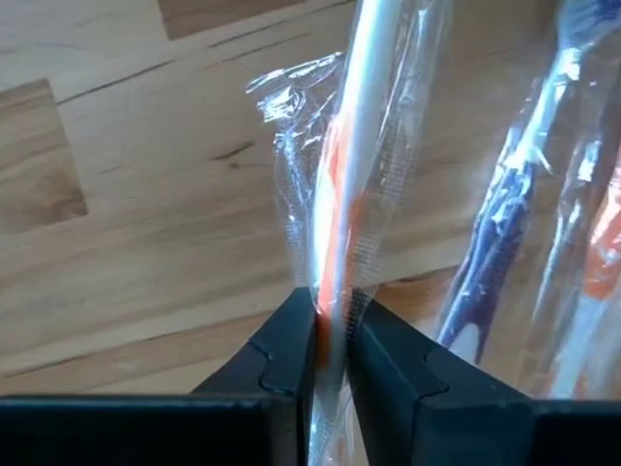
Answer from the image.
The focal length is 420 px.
[INFO] distance from camera to the spot at (22, 290): 130 mm
[INFO] distance from camera to the spot at (163, 126): 124 mm
[INFO] distance from camera to the spot at (42, 168): 125 mm
[INFO] distance from camera to the spot at (247, 193): 127 mm
[INFO] distance from camera to the spot at (524, 299): 126 mm
[INFO] distance from camera to the spot at (553, 347): 125 mm
[INFO] lens-to-spot at (180, 51) distance: 122 mm
[INFO] distance from the spot at (180, 51) to the spot at (524, 299): 125 mm
